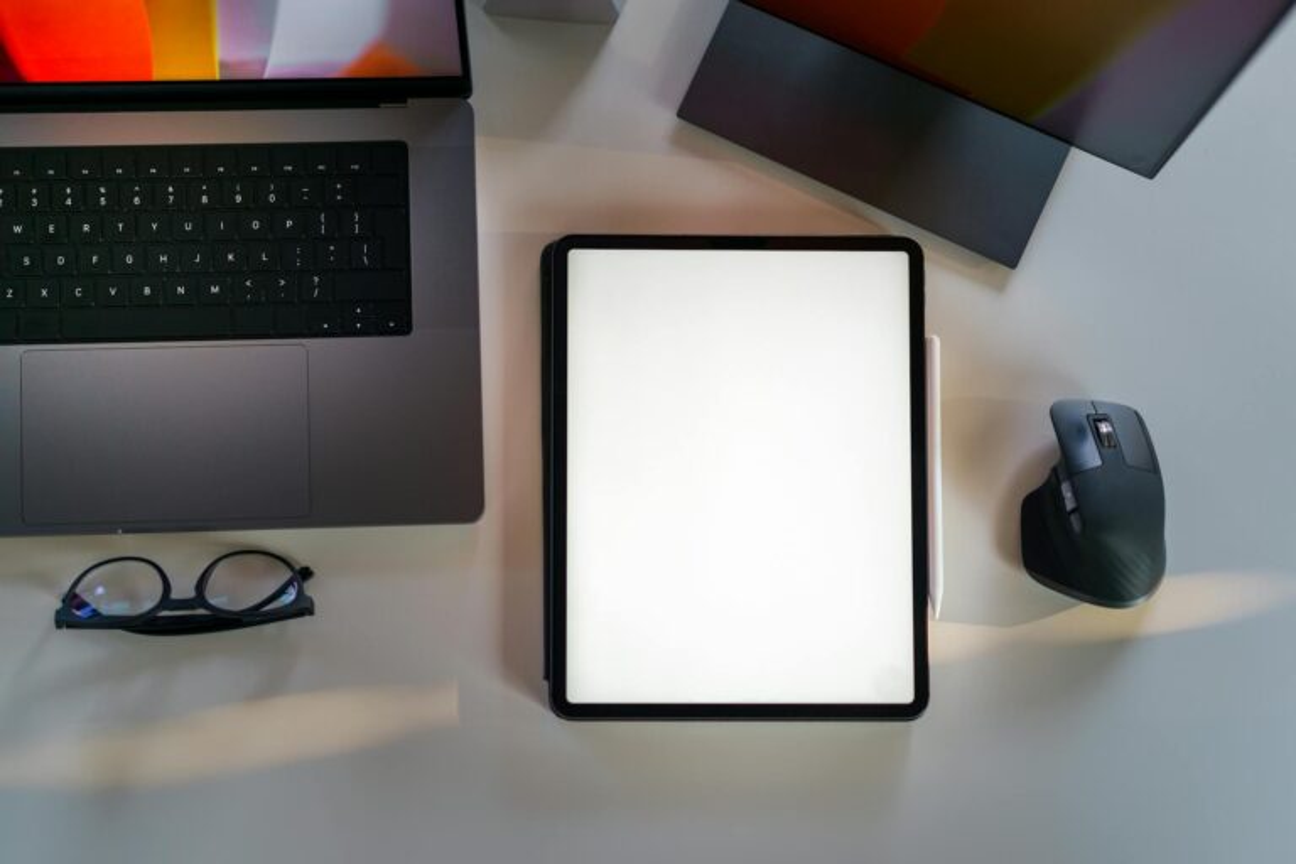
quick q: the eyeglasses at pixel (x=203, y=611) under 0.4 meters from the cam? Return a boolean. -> false
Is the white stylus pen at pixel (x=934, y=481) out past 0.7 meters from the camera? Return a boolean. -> true
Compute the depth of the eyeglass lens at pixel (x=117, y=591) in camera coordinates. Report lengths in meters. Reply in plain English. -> The eyeglass lens at pixel (x=117, y=591) sits 0.897 meters from the camera.
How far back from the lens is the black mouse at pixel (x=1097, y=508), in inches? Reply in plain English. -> The black mouse at pixel (x=1097, y=508) has a depth from the camera of 34.2 inches.
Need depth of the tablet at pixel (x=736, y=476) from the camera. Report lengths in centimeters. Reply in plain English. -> The tablet at pixel (x=736, y=476) lies at roughly 87.8 centimeters from the camera.
